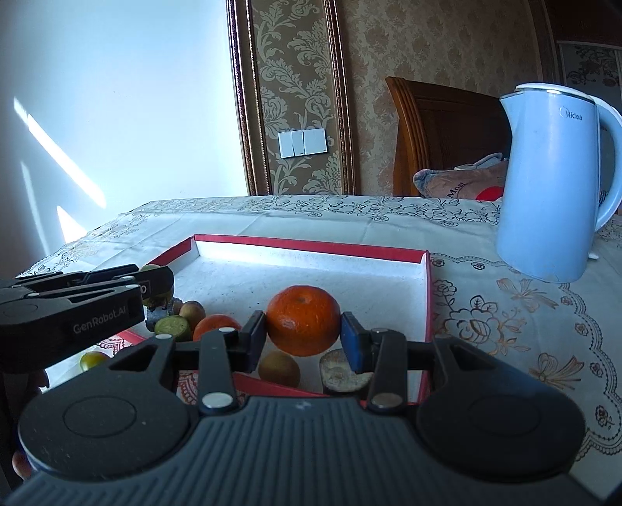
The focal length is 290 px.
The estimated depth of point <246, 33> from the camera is 75.3 centimeters.
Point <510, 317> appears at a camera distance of 21.7 centimeters.
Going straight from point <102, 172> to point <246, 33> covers 67.8 centimeters.
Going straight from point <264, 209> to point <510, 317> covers 49.3 centimeters.
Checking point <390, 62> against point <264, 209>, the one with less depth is point <264, 209>.
